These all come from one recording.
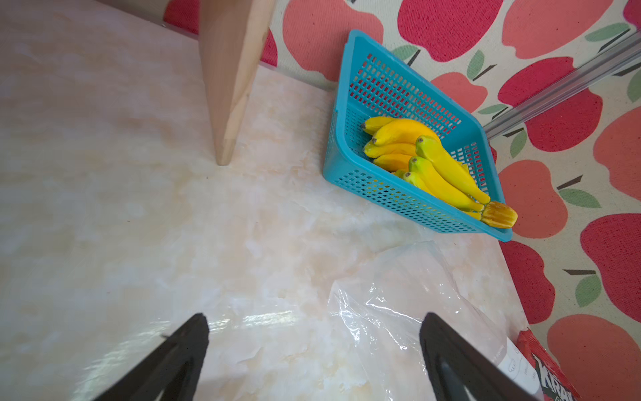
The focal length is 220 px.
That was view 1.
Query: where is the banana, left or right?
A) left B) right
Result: B
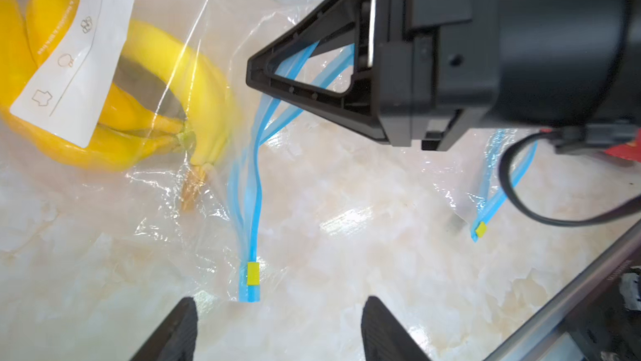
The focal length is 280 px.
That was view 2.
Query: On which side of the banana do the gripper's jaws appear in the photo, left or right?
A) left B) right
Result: B
